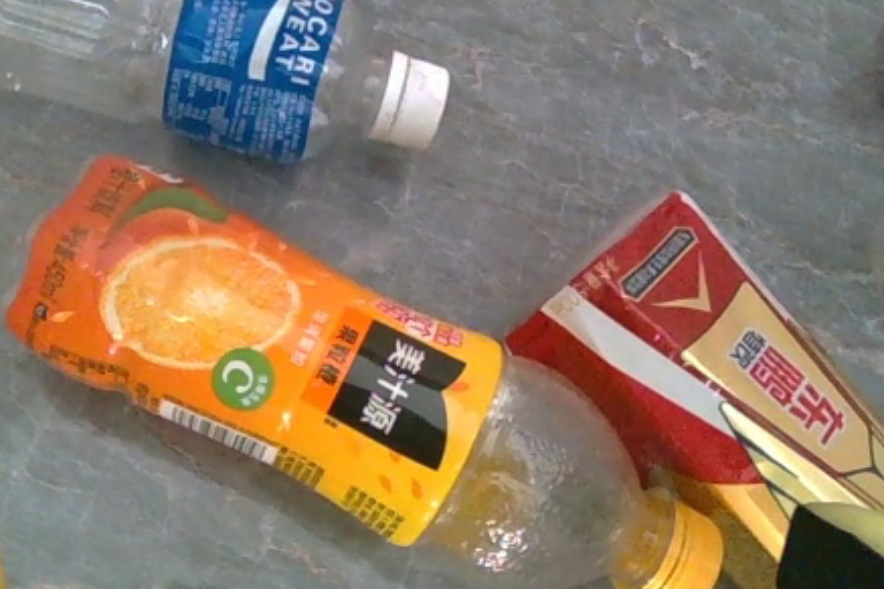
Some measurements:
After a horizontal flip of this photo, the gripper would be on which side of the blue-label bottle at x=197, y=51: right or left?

left

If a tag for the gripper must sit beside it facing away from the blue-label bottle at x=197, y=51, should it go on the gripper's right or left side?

right

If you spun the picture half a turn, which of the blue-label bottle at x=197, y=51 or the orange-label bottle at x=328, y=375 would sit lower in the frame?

the blue-label bottle

